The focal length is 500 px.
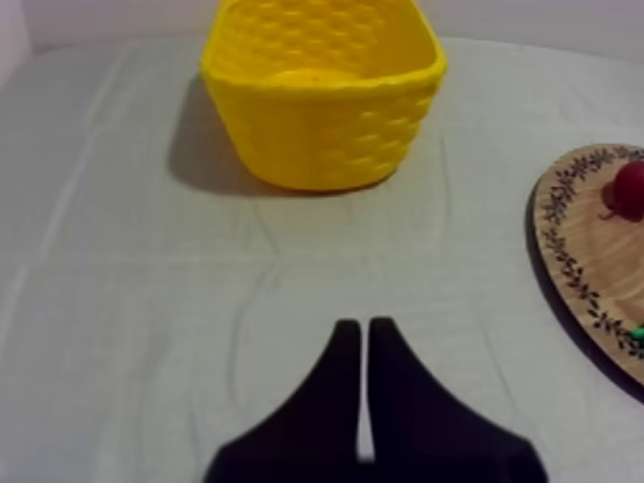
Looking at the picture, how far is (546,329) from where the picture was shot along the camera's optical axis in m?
0.335

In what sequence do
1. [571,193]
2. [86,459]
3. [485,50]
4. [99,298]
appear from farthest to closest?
1. [485,50]
2. [571,193]
3. [99,298]
4. [86,459]

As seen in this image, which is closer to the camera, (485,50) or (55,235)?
(55,235)

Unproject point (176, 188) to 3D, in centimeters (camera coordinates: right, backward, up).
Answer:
(-13.6, -44.9, 5.0)

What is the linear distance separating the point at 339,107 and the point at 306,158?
0.059m

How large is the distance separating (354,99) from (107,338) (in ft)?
0.819

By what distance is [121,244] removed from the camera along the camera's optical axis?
1.310 ft

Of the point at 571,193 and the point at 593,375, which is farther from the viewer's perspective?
the point at 571,193

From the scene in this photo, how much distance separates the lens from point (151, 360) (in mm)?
321

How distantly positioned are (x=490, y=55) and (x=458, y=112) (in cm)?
17.9

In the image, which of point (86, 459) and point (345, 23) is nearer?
point (86, 459)

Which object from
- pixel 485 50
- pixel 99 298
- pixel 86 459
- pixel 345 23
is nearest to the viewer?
pixel 86 459

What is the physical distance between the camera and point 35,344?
0.325m

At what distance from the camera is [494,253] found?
1.283 feet

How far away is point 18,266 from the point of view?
0.380 metres

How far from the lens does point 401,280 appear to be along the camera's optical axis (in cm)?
37.2

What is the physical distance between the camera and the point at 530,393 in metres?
0.299

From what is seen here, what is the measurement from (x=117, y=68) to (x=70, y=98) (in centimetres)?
8.1

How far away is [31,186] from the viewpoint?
45.4 cm

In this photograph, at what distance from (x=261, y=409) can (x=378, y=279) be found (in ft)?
0.441

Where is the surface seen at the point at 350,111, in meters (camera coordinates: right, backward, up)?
(0.020, -0.360, 0.097)

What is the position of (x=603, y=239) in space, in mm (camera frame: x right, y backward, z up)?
(252, -395, 2)

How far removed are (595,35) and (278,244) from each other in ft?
2.054
